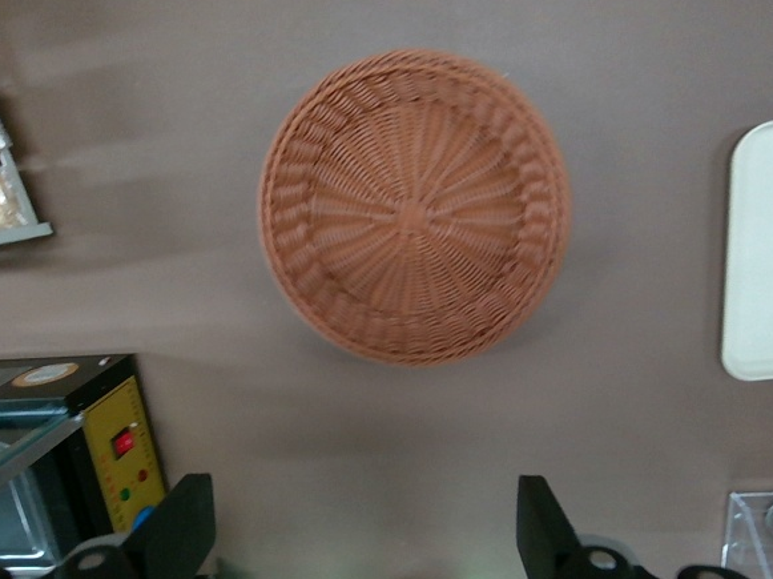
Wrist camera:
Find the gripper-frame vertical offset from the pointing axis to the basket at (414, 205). up by 10.3 centimetres
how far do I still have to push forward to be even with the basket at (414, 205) approx. 38.0 centimetres
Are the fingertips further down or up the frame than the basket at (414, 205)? down
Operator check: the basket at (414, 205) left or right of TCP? right
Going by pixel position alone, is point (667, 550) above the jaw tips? no
